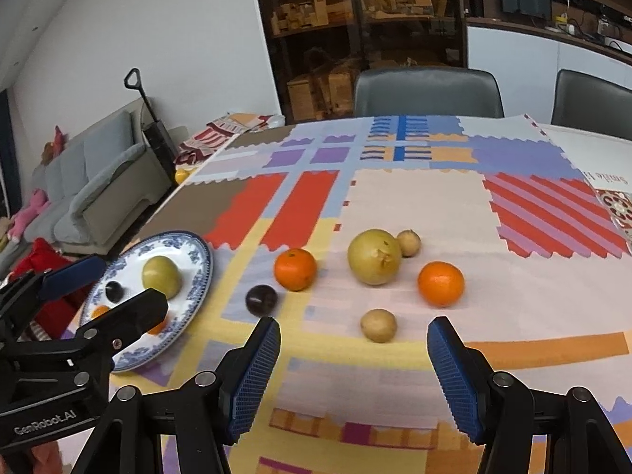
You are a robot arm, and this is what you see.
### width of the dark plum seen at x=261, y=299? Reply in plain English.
29 mm

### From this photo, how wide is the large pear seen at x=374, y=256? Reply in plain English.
47 mm wide.

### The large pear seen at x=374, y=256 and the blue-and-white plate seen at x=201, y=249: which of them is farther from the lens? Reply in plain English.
The blue-and-white plate is the more distant one.

